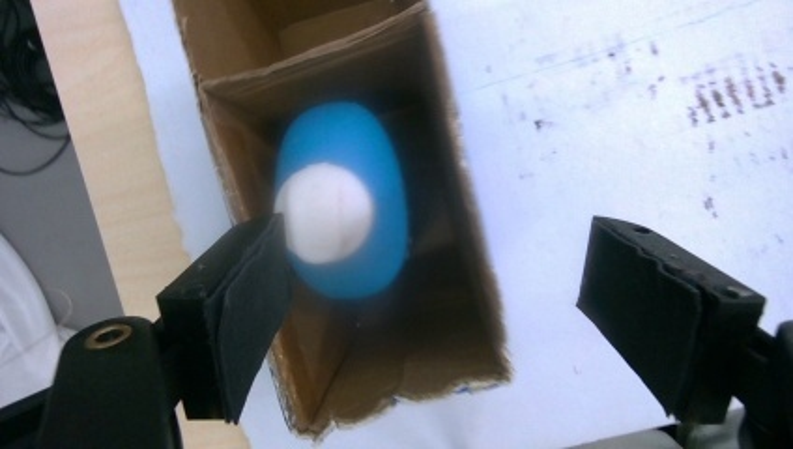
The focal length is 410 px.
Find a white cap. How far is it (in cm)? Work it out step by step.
Location: (324, 214)
Edge pixels: (310, 165), (342, 259)
Apparent size = sqrt((342 - 310)**2 + (259 - 165)**2) = 99 px
Actual size ~ 3.3 cm
Depth = focal length * actual size / apparent size = 410 * 3.3 / 99 = 13.7 cm
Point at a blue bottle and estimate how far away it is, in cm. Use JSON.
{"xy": [348, 201], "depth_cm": 13.0}
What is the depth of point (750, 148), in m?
0.307
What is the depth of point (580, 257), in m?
0.318
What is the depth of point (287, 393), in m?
0.166
